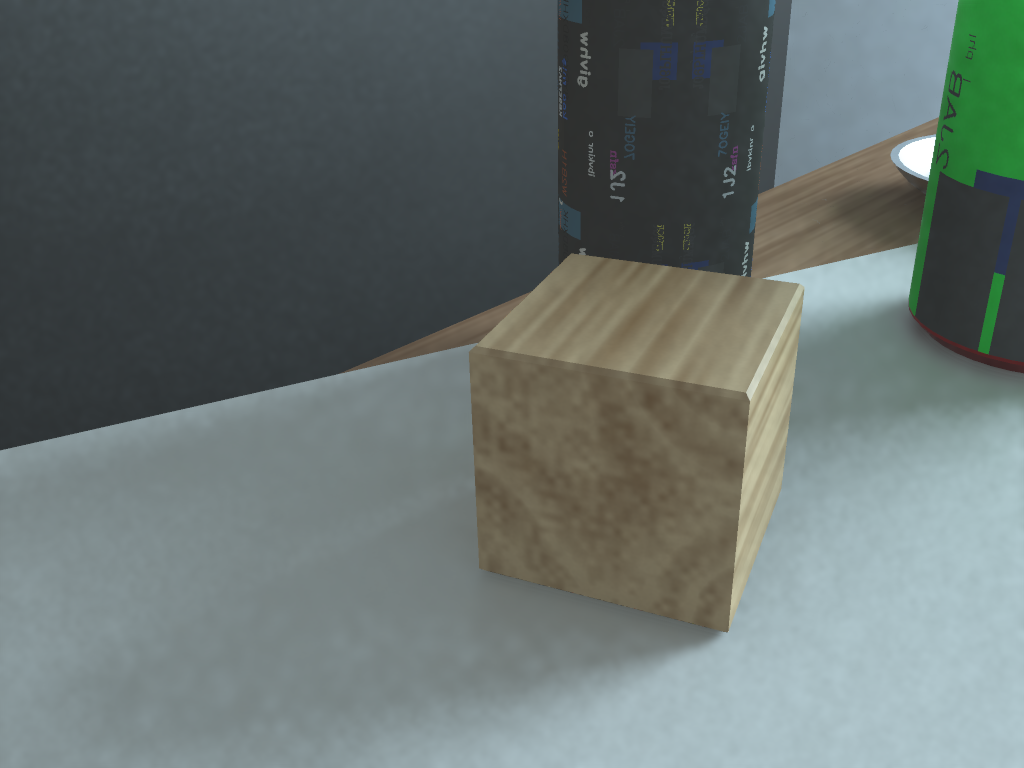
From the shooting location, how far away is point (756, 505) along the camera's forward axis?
19.4 centimetres

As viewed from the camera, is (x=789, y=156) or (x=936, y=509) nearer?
(x=936, y=509)

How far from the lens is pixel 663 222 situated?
25.3cm

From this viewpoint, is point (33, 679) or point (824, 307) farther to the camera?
point (824, 307)

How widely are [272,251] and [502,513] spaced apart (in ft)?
1.618

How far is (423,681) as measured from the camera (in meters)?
0.180

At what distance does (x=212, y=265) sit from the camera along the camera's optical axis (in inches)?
24.69

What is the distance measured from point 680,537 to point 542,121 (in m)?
0.649

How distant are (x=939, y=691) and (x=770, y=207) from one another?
0.252 m

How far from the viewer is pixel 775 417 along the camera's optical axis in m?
0.197

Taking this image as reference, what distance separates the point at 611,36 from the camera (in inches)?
9.31

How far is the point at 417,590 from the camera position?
0.661 ft

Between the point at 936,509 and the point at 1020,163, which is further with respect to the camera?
the point at 1020,163

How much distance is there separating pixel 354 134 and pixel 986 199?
1.574 ft

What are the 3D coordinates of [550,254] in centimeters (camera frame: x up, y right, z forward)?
(10.5, 3.1, 84.8)

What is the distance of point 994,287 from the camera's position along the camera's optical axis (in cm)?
26.5

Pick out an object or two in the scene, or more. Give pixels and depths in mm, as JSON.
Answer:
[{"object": "block", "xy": [635, 433], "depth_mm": 177}]

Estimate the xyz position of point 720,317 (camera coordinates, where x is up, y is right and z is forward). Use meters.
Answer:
(0.012, 0.038, 0.191)
